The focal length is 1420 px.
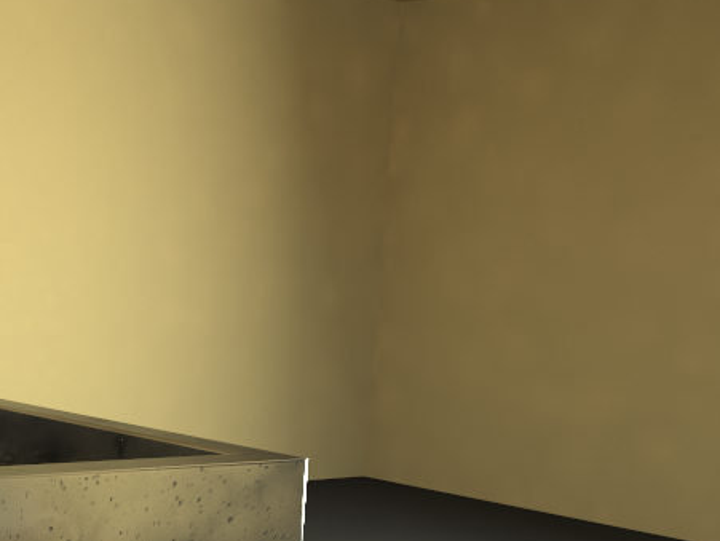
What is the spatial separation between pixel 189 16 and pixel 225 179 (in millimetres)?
811

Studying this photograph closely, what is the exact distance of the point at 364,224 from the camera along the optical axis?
790 centimetres

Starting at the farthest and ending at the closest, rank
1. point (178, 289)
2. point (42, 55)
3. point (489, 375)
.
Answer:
point (489, 375)
point (178, 289)
point (42, 55)

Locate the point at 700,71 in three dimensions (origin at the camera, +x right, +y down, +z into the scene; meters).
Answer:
(1.57, -0.92, 6.82)

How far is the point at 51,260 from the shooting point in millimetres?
6302

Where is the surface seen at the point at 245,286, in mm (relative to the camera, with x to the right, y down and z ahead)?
(-588, 82, 7226)

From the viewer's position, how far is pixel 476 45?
25.2 feet

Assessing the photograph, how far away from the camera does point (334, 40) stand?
7641mm

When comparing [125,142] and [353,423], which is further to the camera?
[353,423]

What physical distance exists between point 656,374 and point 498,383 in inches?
35.8

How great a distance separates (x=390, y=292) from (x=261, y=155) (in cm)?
120

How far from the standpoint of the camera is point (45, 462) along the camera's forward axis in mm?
3070

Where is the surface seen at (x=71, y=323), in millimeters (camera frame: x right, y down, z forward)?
(-1321, 238, 6396)

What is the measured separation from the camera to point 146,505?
2.38 m

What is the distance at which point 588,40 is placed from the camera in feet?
23.7

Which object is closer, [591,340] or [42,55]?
[42,55]

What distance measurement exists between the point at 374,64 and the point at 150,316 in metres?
2.06

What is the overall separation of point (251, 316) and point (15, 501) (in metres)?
5.10

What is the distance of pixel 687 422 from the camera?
674 centimetres

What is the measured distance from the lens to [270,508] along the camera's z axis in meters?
2.61

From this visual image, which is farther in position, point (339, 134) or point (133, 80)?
point (339, 134)

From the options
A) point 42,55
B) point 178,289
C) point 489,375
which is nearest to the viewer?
point 42,55

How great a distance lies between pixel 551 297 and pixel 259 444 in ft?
5.50
